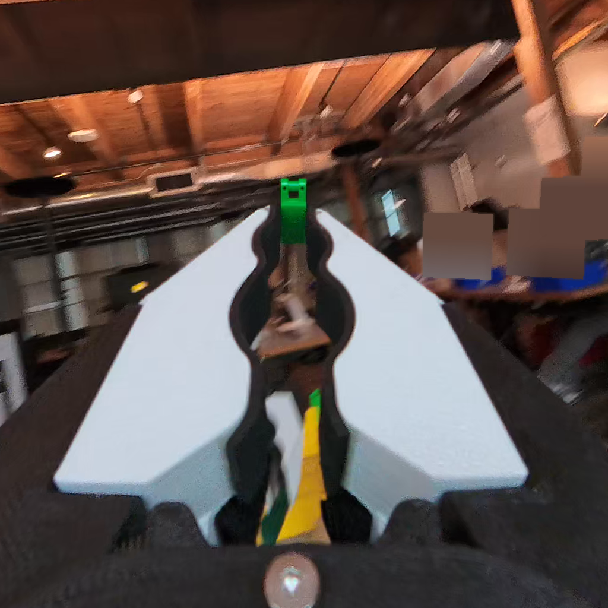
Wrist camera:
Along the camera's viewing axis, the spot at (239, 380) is 0.080 metres out.
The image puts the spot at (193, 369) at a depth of 0.082 metres.
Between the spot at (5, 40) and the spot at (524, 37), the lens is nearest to the spot at (5, 40).
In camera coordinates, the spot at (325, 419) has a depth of 0.077 metres.
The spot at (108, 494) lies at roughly 0.066 metres from the camera.
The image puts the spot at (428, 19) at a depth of 3.124 metres.
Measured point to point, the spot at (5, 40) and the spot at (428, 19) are 2.727 metres apart.
